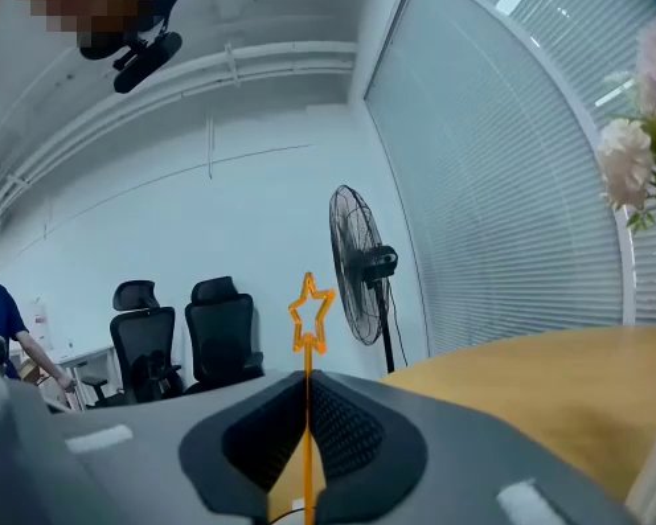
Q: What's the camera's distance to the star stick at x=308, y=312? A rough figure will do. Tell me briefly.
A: The camera is 149 centimetres from the star stick at x=308, y=312.
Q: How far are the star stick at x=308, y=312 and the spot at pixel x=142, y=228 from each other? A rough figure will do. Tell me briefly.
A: The distance is about 166 centimetres.
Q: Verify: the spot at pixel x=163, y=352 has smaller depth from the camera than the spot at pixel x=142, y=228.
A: Yes
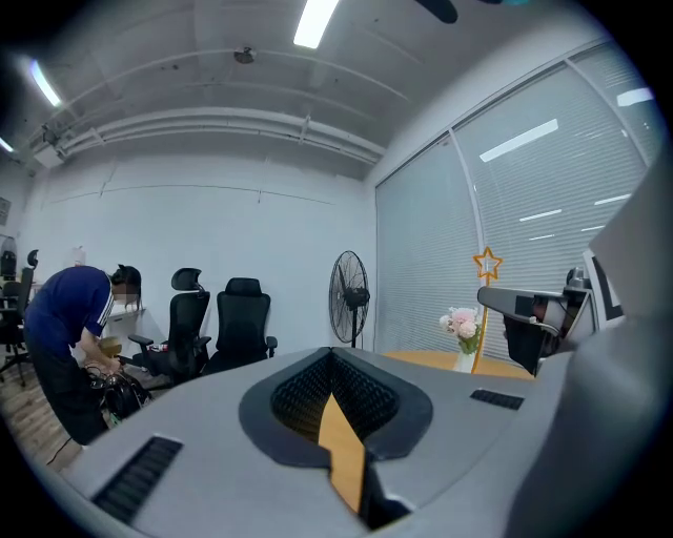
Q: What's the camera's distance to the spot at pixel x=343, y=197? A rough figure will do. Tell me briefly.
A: The camera is 210 centimetres from the spot at pixel x=343, y=197.
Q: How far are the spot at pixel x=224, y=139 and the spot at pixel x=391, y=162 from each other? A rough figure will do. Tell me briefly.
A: The distance is about 226 centimetres.
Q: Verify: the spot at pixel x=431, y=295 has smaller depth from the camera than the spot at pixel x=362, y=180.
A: Yes
